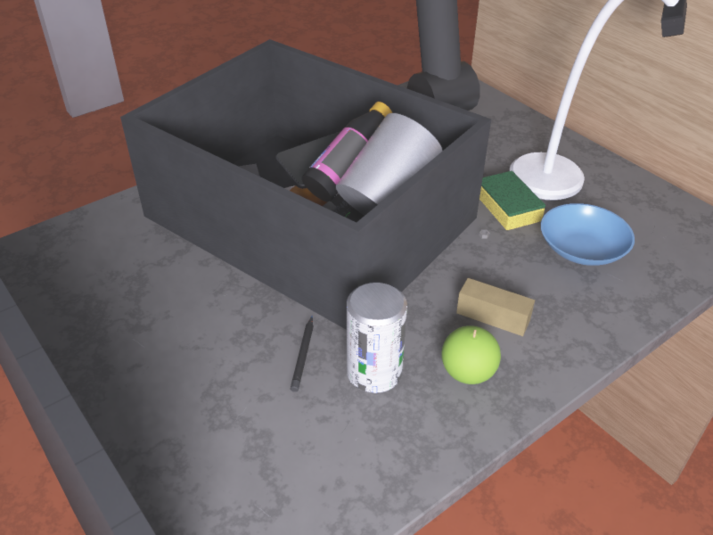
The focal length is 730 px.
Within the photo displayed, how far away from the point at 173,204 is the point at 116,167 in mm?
1535

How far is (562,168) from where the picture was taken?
116.3cm

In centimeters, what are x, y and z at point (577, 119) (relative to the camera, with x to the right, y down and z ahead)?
(41.2, -27.7, 135.7)

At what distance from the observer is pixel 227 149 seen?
116.6cm

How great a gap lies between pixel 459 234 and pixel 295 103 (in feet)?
1.161

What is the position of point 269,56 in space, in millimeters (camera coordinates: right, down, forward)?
(-138, -335, 1156)

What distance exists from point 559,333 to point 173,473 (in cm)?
49.5

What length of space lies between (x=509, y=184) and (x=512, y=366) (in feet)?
1.108

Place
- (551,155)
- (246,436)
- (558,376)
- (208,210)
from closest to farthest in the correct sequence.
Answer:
(246,436) → (558,376) → (208,210) → (551,155)

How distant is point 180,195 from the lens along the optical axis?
3.261 ft

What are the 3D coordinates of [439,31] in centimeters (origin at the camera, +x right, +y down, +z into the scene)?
(11.7, -33.1, 102.0)

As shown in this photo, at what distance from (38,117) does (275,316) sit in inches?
83.28

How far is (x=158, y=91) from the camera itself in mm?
2813

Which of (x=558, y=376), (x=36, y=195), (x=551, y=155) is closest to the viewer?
(x=558, y=376)

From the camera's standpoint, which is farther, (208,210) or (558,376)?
(208,210)

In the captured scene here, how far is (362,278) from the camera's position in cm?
85.9

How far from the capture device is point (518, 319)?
904mm

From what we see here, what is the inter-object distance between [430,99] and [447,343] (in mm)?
369

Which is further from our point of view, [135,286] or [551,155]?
[551,155]

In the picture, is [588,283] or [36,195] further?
[36,195]

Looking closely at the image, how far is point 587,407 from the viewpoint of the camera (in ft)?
5.517

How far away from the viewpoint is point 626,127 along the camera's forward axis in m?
1.278

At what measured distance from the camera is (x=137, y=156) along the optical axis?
3.303 ft
